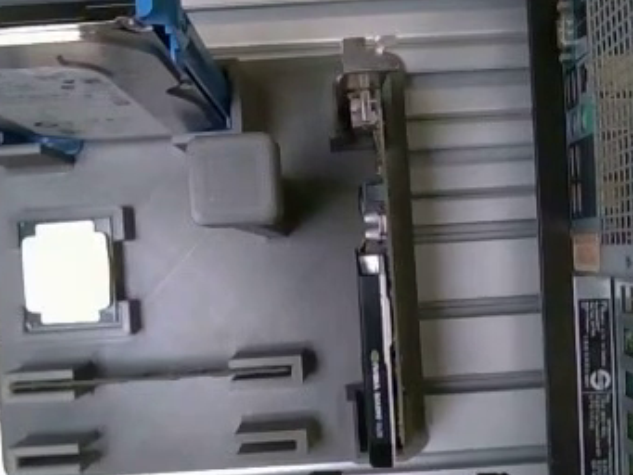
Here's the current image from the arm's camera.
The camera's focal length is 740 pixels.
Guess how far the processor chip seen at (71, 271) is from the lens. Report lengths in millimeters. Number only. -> 364
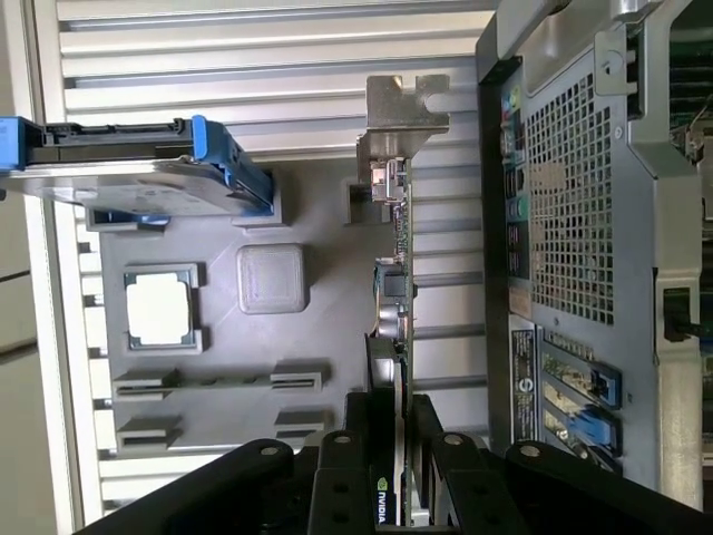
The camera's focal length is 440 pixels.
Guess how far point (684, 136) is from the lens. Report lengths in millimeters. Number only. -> 300
